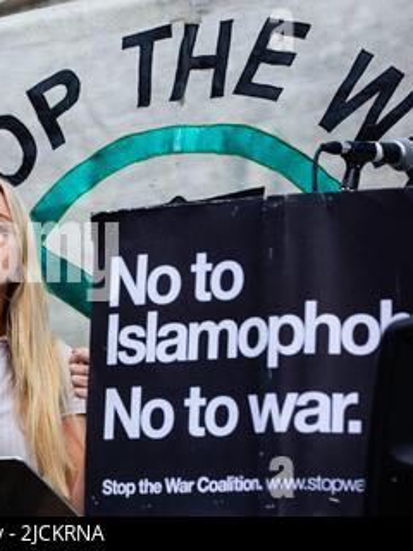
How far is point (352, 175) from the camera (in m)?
5.688
